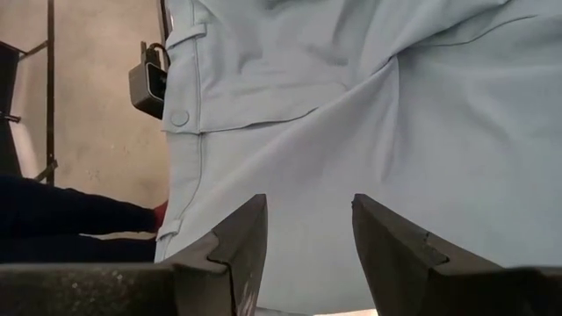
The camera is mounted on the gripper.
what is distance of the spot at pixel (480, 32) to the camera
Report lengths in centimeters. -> 23.2 cm
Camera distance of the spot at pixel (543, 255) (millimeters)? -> 188 mm
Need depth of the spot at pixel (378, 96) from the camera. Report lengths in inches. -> 10.0 in
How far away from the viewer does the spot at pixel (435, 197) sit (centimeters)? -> 22.0 cm
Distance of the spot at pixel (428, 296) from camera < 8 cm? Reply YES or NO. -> YES
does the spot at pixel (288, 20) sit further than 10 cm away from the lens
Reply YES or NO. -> YES
